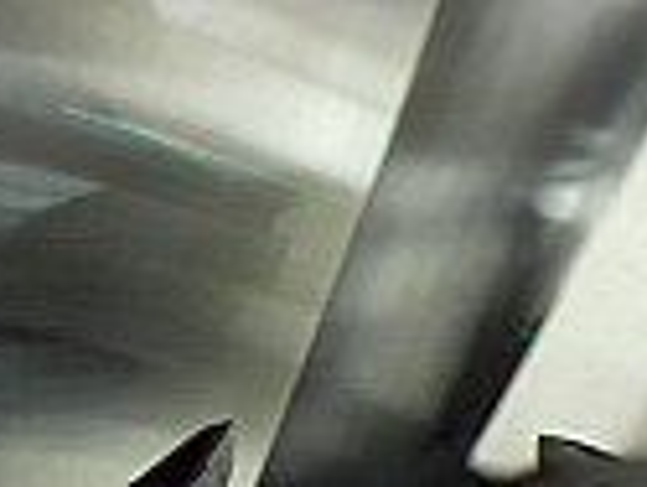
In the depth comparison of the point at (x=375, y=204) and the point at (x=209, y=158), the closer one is the point at (x=209, y=158).
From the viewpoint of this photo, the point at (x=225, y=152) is 195 millimeters away.
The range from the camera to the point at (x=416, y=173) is 277 millimeters.
